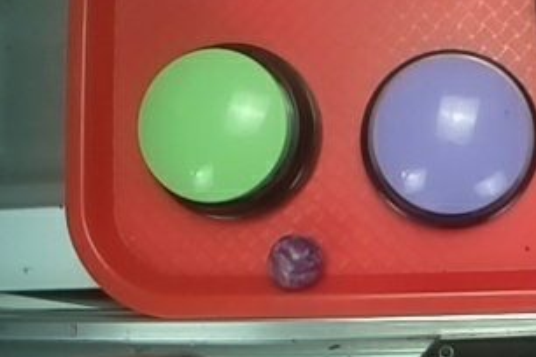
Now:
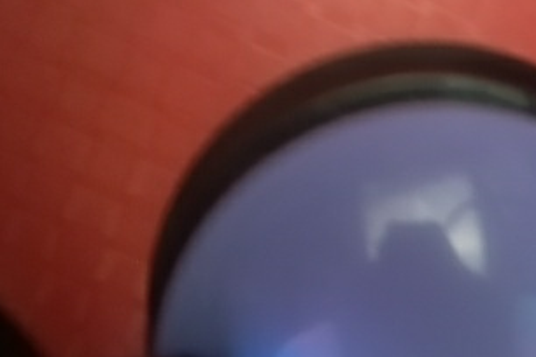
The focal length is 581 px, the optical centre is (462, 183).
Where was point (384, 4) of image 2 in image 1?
[470, 43]
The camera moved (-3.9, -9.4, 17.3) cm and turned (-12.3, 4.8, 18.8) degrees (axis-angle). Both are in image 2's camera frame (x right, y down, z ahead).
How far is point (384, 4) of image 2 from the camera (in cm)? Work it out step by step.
Match in image 1: (470, 43)
Lens distortion: small
With the camera's turn undone = (470, 43) rotated by (12.3, -4.8, -18.8) degrees = (350, -84)
Parallax in y = -84 - 4 = -88 px
Pixels from centre = -84 - 183 = -267 px
Depth = (focal length * move down - pixels from centre * move ahead) / parallax = (581 * (-9.4) - (-267) * 17.3) / (-88) = (-5461.4 - (-4619.1)) / (-88) = -842.3 / (-88) = 9.6 cm
